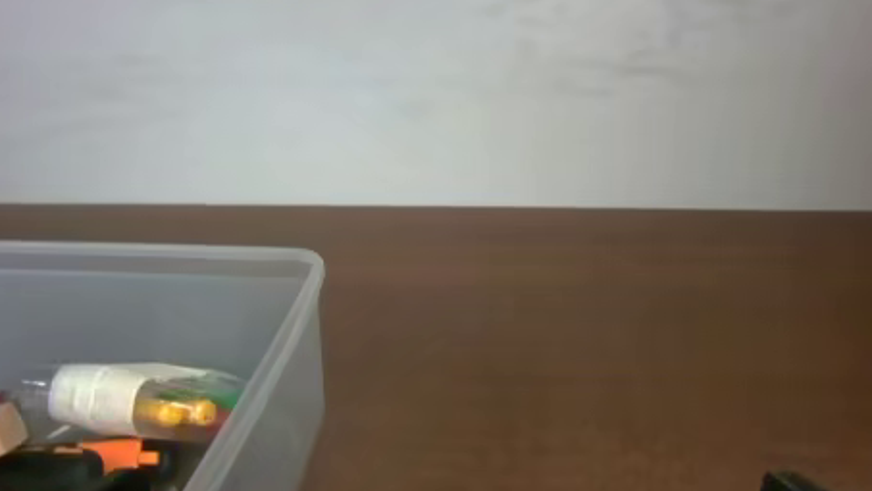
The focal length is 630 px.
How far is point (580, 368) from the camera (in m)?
0.399
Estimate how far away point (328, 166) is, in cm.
62.2
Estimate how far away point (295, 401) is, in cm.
29.0
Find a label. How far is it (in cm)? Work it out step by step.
Location: (95, 389)
Edge pixels: (86, 426), (103, 367)
Apparent size = sqrt((103 - 86)^2 + (426 - 367)^2) = 61 px
Actual size: about 2.9 cm
Distance = focal length * actual size / apparent size = 630 * 2.9 / 61 = 30.0 cm
